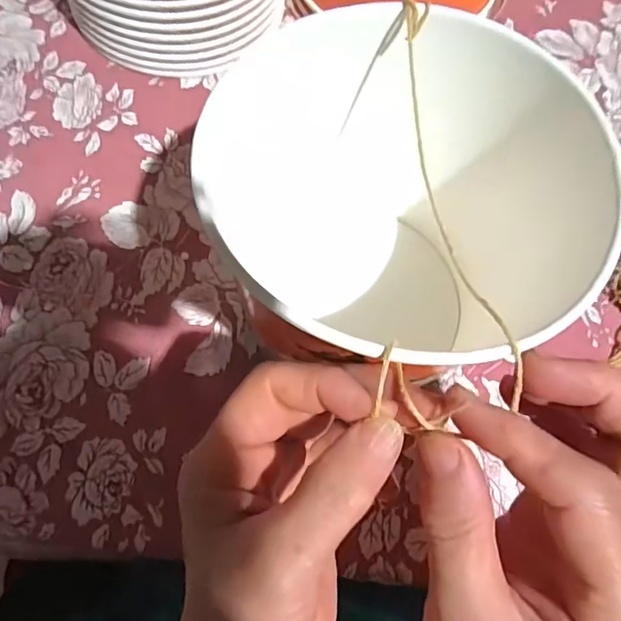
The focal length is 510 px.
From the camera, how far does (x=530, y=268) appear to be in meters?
0.269

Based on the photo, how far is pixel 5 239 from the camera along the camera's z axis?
12.53 inches

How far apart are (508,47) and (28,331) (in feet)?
0.958

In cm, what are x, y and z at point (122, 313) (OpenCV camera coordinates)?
(-11.6, 0.2, 30.8)

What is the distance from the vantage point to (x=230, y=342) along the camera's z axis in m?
0.308

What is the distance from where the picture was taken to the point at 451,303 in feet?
1.064

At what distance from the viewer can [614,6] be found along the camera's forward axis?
45.9cm

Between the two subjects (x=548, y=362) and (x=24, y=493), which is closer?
(x=548, y=362)

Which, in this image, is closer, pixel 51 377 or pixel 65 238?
pixel 51 377

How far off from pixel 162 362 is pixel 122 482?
72 millimetres

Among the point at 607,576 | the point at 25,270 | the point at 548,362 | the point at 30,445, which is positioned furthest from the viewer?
the point at 25,270

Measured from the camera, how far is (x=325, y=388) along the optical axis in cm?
17.3

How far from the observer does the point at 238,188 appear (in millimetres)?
257

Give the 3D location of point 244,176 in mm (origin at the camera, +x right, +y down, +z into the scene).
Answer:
(-33, -67, 258)

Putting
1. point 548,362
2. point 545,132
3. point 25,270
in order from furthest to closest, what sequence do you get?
point 25,270
point 545,132
point 548,362

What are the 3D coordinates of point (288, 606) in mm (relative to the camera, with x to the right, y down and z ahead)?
(-7, 94, 155)

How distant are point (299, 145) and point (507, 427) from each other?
0.600ft

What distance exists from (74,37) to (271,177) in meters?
0.246

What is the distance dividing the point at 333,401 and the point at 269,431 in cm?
2.7

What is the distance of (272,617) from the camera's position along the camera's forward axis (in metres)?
0.154

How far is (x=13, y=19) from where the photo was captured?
39.2 cm

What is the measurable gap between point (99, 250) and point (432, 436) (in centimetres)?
24.9

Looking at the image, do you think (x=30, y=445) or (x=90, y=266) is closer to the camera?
(x=30, y=445)
